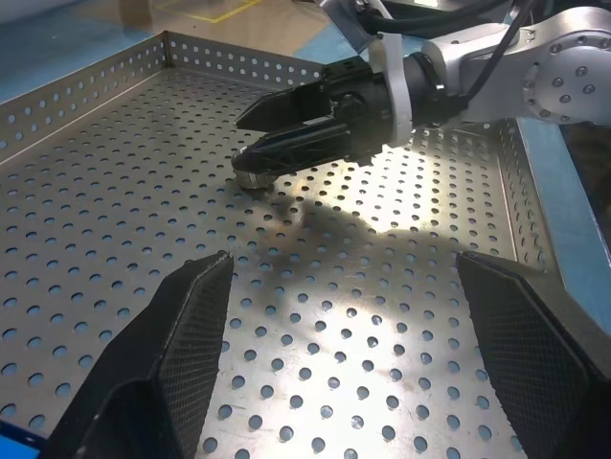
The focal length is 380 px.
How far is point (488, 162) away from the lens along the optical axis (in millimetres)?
357

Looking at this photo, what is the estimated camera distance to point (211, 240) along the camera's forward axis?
0.247 m

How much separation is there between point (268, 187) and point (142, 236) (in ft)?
0.330

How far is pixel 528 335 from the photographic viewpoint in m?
0.071

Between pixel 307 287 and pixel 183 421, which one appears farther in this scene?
pixel 307 287

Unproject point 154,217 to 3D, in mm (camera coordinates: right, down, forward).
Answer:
(-105, -9, 261)

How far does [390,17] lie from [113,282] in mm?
225

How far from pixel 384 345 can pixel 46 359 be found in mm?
168

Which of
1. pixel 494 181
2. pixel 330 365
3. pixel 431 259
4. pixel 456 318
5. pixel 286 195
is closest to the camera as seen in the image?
pixel 330 365

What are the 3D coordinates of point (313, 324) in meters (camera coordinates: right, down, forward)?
(0.004, 0.052, 0.206)

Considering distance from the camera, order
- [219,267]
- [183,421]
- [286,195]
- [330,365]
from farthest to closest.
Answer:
[286,195] > [330,365] > [219,267] > [183,421]

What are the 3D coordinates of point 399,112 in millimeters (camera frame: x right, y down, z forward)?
(58, -72, 231)

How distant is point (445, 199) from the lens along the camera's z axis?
306mm

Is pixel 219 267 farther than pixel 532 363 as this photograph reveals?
Yes

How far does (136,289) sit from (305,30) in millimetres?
551

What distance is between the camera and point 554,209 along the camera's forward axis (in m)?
0.294

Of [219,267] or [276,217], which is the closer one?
[219,267]

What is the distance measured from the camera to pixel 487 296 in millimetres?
87

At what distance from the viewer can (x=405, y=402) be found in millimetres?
178

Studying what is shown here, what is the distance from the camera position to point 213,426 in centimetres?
16.2

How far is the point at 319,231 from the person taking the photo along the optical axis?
0.264 m

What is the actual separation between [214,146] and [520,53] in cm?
23.9

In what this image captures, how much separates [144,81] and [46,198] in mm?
215
